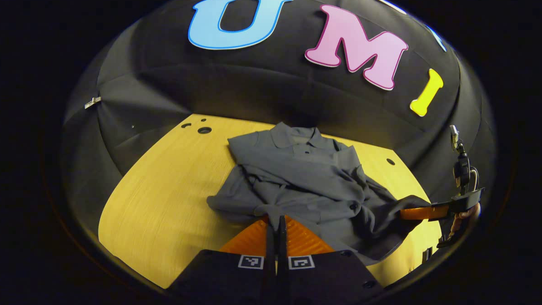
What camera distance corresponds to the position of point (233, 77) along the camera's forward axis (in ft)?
1.395

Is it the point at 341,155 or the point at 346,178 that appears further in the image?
the point at 341,155

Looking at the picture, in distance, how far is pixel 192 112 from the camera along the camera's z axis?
23.23 inches

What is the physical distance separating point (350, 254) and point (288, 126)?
58.2 centimetres

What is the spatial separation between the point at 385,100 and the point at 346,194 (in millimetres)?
444

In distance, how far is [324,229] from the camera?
0.777 ft

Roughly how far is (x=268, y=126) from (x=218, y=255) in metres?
0.580

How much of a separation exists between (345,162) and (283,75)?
1.251 feet

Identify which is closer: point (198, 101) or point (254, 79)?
point (254, 79)

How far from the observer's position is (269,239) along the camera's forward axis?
95 millimetres

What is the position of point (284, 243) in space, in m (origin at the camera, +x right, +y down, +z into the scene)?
(0.009, 0.076, 0.087)

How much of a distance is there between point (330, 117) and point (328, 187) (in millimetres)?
345

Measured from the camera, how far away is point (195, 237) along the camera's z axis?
0.649 feet

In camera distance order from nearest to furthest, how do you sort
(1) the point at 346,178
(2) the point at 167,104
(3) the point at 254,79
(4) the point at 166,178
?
(4) the point at 166,178
(1) the point at 346,178
(3) the point at 254,79
(2) the point at 167,104

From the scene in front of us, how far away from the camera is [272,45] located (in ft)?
1.051

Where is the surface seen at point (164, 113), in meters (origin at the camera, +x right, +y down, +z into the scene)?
(-0.505, -0.208, 0.532)

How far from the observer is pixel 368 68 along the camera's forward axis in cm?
31.9

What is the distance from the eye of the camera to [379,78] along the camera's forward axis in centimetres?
33.3

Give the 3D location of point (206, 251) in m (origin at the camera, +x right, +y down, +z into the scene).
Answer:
(-0.042, 0.071, 0.066)

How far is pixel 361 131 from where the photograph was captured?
0.556m

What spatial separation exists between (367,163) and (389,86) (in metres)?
0.352

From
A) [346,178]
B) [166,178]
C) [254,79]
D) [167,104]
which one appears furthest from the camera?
[167,104]

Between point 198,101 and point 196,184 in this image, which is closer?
point 196,184
